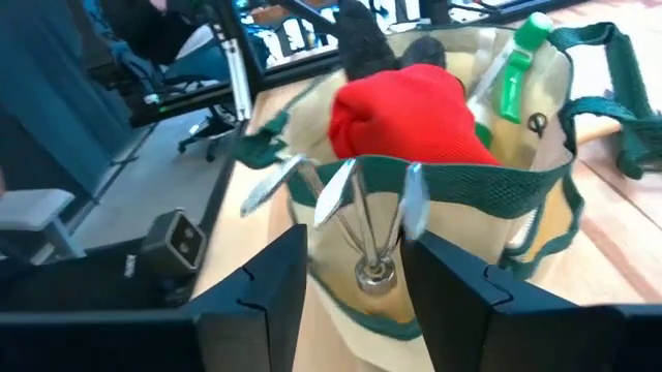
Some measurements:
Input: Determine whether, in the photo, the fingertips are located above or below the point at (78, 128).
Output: Below.
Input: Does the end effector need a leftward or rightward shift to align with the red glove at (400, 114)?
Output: Right.
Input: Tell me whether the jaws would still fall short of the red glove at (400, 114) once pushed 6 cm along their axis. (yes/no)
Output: No.
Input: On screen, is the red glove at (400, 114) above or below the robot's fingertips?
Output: Above.
